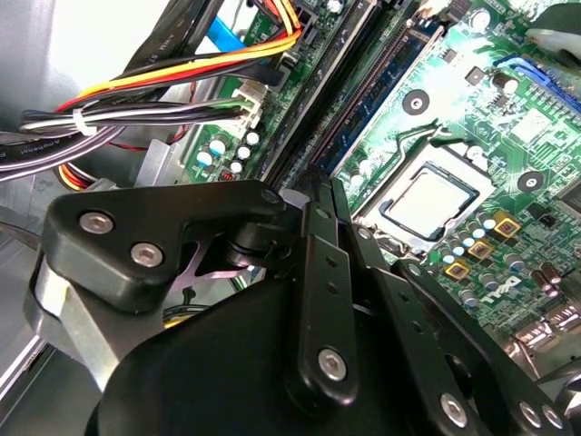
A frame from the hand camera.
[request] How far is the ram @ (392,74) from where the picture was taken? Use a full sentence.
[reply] Looking through the camera, the ram @ (392,74) is about 6.2 inches away.
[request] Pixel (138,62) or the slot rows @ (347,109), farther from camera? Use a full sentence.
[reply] Comparing how far pixel (138,62) and the slot rows @ (347,109) are from the camera, the farther is the slot rows @ (347,109).
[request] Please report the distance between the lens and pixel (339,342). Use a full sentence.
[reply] In this image, the depth of pixel (339,342) is roughly 2.8 inches.
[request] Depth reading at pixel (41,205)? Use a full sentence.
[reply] Looking through the camera, pixel (41,205) is about 6.6 inches away.
